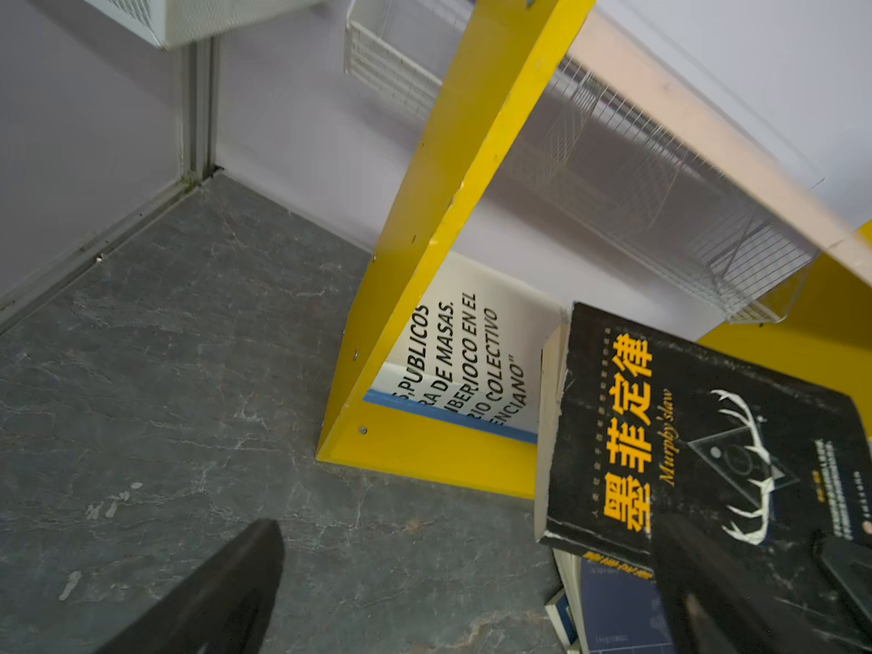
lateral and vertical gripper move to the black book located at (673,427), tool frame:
13.2 centimeters to the right / 6.4 centimeters down
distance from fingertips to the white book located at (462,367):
22.9 centimeters
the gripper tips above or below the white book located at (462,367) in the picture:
below
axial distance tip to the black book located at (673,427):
11.5 centimeters
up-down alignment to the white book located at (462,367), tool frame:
8.4 centimeters down
